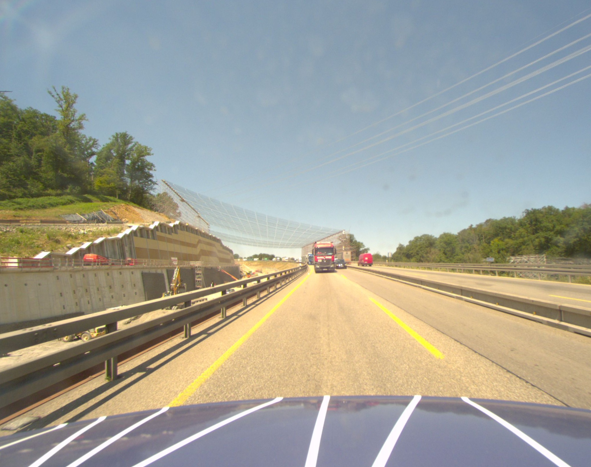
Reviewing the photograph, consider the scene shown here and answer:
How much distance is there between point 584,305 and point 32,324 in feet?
153

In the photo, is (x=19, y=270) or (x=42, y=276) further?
(x=42, y=276)

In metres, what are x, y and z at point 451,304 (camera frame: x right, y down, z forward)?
(5.53, 2.48, 8.58)

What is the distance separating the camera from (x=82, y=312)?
40568 millimetres

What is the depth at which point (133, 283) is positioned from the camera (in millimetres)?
52771

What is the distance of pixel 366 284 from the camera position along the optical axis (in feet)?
54.8

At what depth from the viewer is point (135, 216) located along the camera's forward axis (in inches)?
3403

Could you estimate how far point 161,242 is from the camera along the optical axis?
73753mm

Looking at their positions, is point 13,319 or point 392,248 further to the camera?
point 392,248

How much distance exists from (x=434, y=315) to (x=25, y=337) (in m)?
42.0

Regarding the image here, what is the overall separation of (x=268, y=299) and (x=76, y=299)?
40770 mm

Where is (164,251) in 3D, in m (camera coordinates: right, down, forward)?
(-32.86, 5.10, 74.14)

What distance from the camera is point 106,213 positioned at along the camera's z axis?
73.8m

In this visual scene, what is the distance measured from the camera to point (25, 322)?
106 ft

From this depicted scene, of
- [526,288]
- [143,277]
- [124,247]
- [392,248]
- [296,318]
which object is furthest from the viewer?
[124,247]

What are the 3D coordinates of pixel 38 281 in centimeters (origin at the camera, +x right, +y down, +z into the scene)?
(-2981, 600, 3540)

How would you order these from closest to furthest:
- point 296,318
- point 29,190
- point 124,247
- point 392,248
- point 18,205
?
point 296,318 → point 392,248 → point 124,247 → point 18,205 → point 29,190

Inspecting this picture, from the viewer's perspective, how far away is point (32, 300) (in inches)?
1339

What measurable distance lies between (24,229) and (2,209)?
18.2m

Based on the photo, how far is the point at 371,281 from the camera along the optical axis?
18.9 metres

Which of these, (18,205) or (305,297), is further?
(18,205)

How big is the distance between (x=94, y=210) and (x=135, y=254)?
20.4 m

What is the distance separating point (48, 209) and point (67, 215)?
8.69 metres
